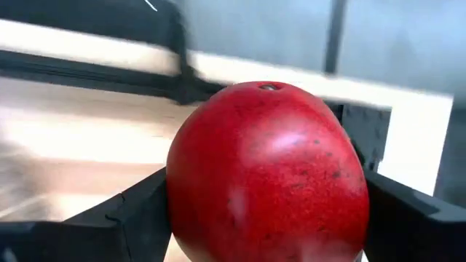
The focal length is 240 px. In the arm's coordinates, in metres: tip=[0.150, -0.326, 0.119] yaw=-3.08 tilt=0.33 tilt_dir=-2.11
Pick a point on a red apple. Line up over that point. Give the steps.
Red apple: at (269, 173)
Where the gripper would land: (260, 171)
Error right in the image ≈ -0.010 m (measured parallel to the ground, though from here the point appears right of the landing spot)
Error up in the image ≈ 0.012 m
Image right, in the arm's axes = (cos(yaw), sin(yaw)) = (cos(-3.08), sin(-3.08)) = (-0.998, -0.062)
Image up, in the arm's axes = (-sin(yaw), cos(yaw)) = (0.062, -0.998)
Move = error right · image right + error up · image up = -0.010 · (-0.998, -0.062) + 0.012 · (0.062, -0.998) = (0.011, -0.011) m
Goal = tip + move = (0.150, -0.326) + (0.011, -0.011) = (0.161, -0.337) m
Distance to move = √(0.011² + (-0.011)²) = 0.016 m
Already lined up (within 0.02 m)? 0.016 < 0.02, so yes
